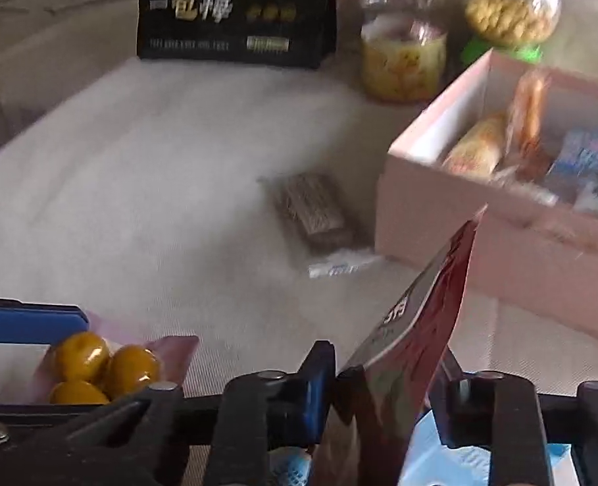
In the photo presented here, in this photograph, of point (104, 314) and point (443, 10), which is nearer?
point (104, 314)

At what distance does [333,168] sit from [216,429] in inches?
11.57

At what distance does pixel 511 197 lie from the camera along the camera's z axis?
0.696 feet

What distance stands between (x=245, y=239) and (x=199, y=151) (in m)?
0.117

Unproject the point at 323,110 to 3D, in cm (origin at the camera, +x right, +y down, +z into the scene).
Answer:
(2.1, -11.7, 42.7)

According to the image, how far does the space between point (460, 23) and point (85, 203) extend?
0.350 m

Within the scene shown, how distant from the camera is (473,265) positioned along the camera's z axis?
0.814ft

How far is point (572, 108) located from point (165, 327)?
1.088ft

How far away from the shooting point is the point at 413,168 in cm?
23.7

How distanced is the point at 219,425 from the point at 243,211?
0.832ft

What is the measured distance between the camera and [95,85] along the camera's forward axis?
0.510m

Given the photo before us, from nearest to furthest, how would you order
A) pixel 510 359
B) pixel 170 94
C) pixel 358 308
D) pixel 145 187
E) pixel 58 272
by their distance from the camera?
pixel 510 359, pixel 358 308, pixel 58 272, pixel 145 187, pixel 170 94

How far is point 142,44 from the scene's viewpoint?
0.540 metres

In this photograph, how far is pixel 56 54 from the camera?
0.809m

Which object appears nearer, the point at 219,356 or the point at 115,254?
the point at 219,356

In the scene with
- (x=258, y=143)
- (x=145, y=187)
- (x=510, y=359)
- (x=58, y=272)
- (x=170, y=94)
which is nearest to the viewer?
(x=510, y=359)

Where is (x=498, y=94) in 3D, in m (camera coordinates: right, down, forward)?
(0.163, -0.124, 0.371)

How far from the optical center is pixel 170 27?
0.518 meters

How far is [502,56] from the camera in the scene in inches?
13.87

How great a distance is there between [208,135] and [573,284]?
305mm

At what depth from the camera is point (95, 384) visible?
0.627 ft

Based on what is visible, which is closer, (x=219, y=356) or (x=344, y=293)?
(x=219, y=356)

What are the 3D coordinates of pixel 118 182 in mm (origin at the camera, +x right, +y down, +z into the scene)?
(-141, -46, 362)
